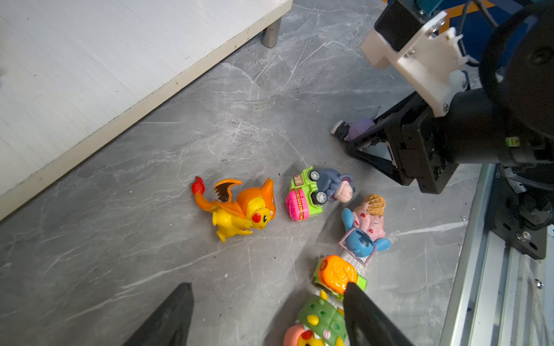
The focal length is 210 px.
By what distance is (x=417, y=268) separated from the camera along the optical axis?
238 millimetres

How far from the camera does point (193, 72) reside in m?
0.21

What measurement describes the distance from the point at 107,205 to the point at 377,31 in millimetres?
283

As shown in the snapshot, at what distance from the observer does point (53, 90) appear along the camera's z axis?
6.38 inches

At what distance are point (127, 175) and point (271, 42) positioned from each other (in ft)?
0.86

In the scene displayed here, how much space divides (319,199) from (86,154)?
203 mm

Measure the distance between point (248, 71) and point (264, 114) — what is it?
0.238 ft

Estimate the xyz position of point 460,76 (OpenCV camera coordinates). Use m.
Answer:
(0.157, -0.077, 0.187)

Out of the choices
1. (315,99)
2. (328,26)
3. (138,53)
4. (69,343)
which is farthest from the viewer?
(328,26)

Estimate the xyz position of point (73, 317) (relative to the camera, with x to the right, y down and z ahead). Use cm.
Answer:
(-16.2, 10.8, 16.1)

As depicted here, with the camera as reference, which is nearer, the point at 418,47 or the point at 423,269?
the point at 418,47

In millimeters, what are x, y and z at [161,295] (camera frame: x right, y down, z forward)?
(-101, 100, 179)

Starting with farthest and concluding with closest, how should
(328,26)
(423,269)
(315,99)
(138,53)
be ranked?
1. (328,26)
2. (315,99)
3. (423,269)
4. (138,53)

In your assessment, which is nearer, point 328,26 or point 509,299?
point 509,299

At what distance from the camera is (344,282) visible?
18.1 centimetres

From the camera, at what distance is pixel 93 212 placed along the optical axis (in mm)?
192

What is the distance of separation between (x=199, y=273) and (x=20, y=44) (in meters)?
0.24

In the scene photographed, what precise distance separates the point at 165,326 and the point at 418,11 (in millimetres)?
236

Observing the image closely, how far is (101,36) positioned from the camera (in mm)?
192

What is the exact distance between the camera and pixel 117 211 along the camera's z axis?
0.644 ft

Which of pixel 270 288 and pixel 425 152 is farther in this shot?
pixel 270 288

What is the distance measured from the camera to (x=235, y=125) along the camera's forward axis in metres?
0.26

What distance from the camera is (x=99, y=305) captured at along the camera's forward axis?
0.548ft
